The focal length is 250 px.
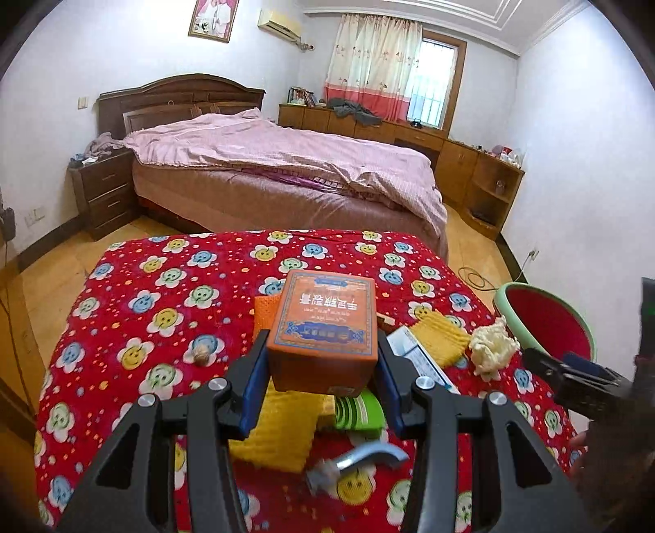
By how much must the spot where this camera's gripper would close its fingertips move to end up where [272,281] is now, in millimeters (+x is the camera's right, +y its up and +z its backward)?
(-63, 22, -168)

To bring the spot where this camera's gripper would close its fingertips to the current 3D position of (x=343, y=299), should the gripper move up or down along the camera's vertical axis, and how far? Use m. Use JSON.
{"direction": "up", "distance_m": 0.022}

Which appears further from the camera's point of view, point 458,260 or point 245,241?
point 458,260

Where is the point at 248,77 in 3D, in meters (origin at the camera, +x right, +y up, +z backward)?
(-0.906, 2.299, -2.244)

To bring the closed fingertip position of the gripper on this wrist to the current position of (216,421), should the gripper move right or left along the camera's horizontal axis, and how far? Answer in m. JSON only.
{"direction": "left", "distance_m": 0.030}

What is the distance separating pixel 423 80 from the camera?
2555 millimetres

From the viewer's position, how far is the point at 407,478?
0.134 meters

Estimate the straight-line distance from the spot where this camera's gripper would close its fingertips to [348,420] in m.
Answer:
0.084

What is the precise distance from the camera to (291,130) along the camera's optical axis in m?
2.241

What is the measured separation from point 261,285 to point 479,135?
3591mm

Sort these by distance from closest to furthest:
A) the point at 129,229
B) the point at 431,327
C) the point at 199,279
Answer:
the point at 431,327
the point at 199,279
the point at 129,229

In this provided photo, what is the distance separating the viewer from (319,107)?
293.8 centimetres

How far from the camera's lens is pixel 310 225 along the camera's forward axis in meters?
0.969

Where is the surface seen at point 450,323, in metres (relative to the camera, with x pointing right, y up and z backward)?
(0.142, -0.060, -0.256)

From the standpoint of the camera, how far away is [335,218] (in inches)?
36.32

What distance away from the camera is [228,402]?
0.069m

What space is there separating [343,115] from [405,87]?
972mm

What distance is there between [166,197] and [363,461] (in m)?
1.544

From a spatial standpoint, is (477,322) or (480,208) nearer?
(477,322)

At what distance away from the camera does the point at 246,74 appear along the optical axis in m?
2.173

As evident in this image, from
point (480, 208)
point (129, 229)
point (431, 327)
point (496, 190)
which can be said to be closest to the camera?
point (431, 327)

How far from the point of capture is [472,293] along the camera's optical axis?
0.336 m

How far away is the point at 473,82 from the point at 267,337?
151.07 inches

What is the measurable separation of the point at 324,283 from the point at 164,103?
2366mm

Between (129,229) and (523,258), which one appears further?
(523,258)

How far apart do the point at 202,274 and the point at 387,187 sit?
73.7 cm

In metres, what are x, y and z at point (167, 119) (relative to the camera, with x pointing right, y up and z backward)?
(-1.331, 1.274, -1.530)
